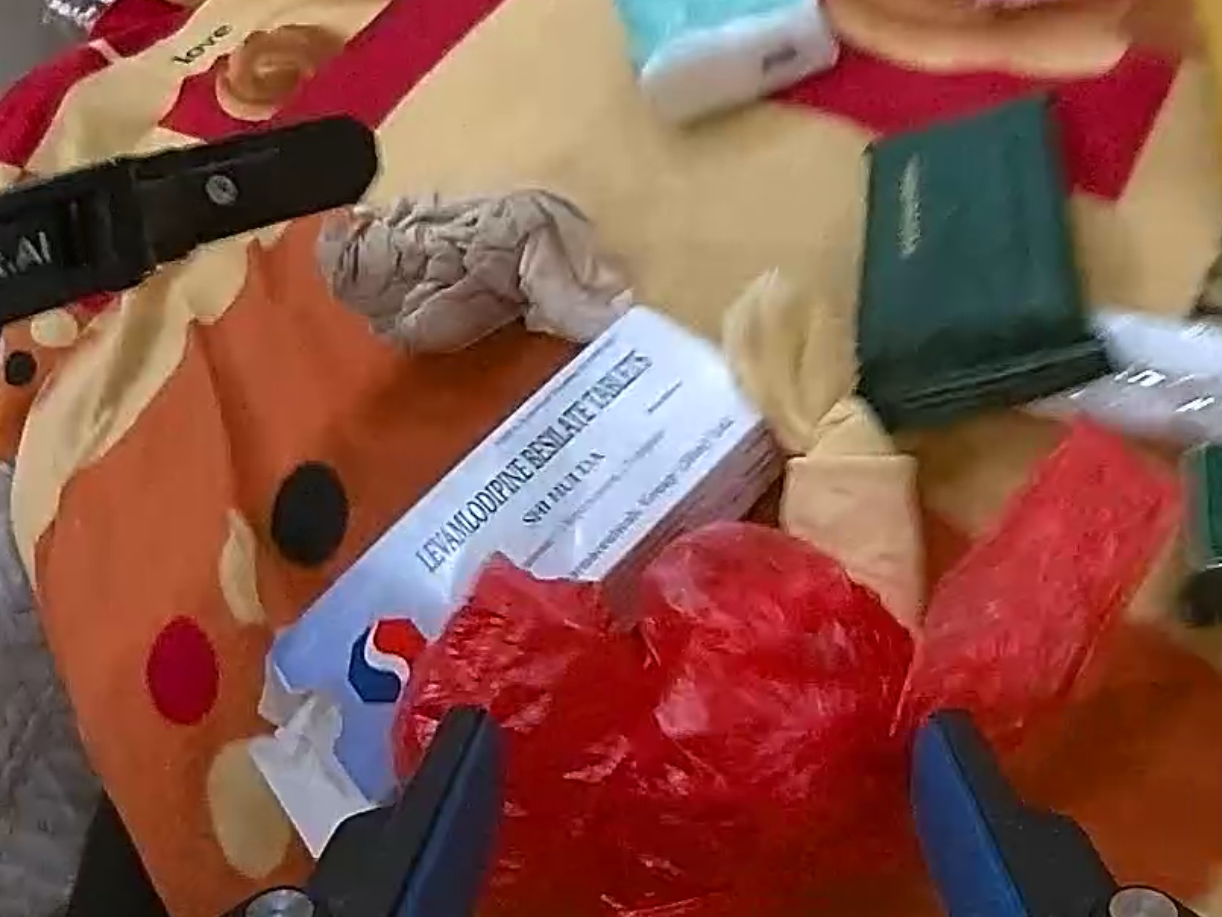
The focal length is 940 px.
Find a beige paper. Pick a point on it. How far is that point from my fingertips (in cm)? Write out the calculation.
Where the fingertips would meet: at (699, 753), depth ≈ 12.9 cm
Beige paper: at (459, 264), depth ≈ 21.1 cm
Ahead = object depth - fingertip depth = 21.1 - 12.9 = 8.2 cm
Right of the fingertips ≈ -5.6 cm
Down from the fingertips ≈ -9.0 cm
Total distance = sqrt(ahead^2 + right^2 + down^2) = sqrt(8.2^2 + (-5.6)^2 + (-9.0)^2) = 13.4 cm
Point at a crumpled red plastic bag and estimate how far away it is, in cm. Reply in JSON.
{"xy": [685, 712], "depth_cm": 12.0}
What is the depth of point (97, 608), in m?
0.262
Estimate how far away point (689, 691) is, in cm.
12.1
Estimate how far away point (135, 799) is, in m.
0.217
